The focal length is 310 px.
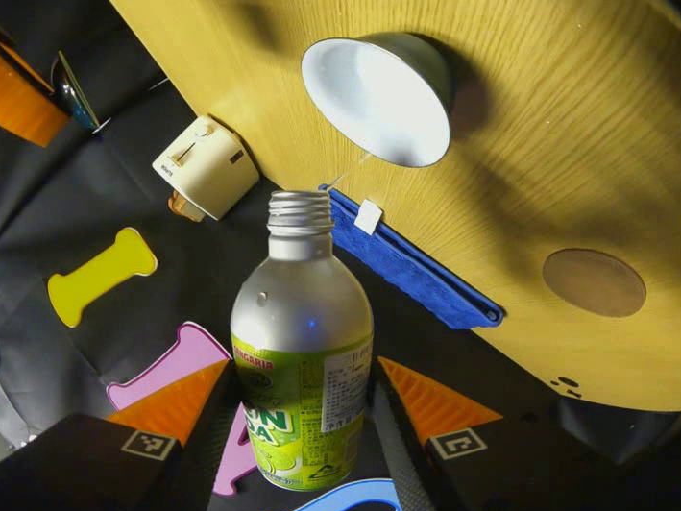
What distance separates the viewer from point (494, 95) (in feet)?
0.44

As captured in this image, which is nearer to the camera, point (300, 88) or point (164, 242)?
point (300, 88)

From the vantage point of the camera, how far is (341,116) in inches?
7.00

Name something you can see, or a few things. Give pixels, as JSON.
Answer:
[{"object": "water bottle", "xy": [302, 348]}, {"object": "coaster", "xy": [594, 282]}, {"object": "teacup", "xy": [378, 100]}, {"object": "desk", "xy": [553, 69]}]

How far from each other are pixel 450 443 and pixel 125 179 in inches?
35.92

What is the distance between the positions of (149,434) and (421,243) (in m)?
0.37

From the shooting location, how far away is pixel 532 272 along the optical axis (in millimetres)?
259

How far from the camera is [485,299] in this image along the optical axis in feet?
1.25

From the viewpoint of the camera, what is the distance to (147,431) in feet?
0.23

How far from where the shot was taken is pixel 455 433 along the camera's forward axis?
7.5cm

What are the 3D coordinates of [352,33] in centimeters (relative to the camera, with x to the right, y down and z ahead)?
(1.3, -16.1, 15.1)

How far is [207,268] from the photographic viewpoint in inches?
24.03

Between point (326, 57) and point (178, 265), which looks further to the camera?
point (178, 265)

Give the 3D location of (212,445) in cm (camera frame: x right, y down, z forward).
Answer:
(-4.2, 7.8, 8.4)

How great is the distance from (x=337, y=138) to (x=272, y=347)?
0.879 ft

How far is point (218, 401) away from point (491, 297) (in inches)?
14.36

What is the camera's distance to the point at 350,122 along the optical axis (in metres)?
0.18

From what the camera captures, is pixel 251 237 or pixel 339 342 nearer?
pixel 339 342
